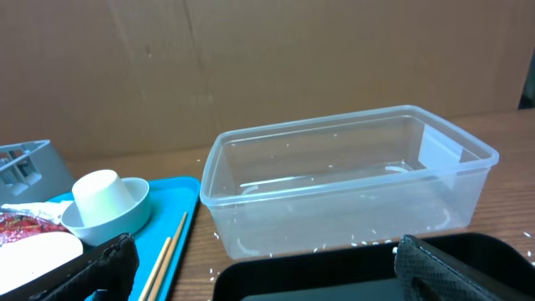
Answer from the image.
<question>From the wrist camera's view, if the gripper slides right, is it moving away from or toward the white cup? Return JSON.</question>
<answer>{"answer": "away from"}</answer>
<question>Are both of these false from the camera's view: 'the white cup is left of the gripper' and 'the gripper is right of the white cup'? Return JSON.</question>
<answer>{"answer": "no"}</answer>
